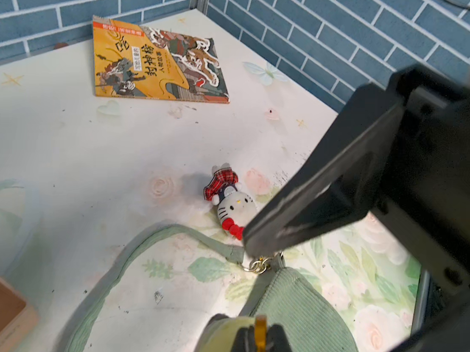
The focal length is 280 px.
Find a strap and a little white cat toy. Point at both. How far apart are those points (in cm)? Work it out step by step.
Strap: at (231, 251), depth ≈ 37.9 cm
Little white cat toy: at (225, 193), depth ≈ 39.5 cm
Difference across the image ≈ 7.1 cm
Depth difference = 39.5 − 37.9 = 1.6 cm
Straight-line distance = √(difference across the image² + depth difference²) = √(7.1² + 1.6²) = 7.3 cm
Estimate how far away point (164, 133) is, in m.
0.456
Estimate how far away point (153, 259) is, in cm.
34.1
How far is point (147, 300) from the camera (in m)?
0.315
